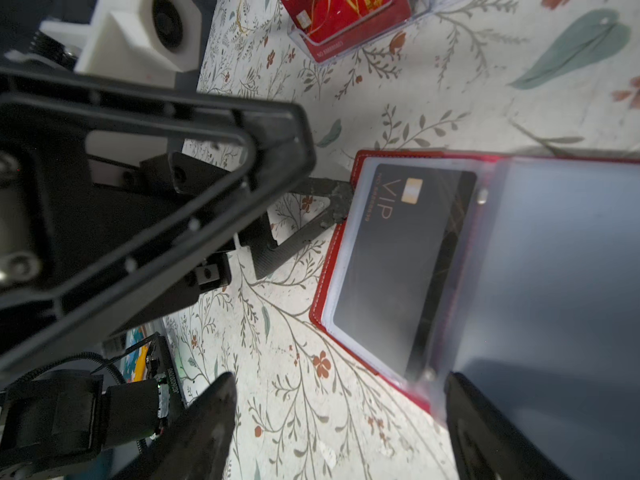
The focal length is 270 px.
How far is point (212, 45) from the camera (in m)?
0.45
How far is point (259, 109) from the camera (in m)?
0.06
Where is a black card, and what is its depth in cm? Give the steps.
Position in the image: (418, 199)
Endpoints: (372, 353), (427, 167)
Apparent size = sqrt((427 - 372)**2 + (353 - 167)**2) = 194 px
Real size ~ 8.6 cm
Distance from the camera = focal length * real size / apparent size = 270 * 8.6 / 194 = 12.0 cm
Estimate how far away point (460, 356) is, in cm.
10.2
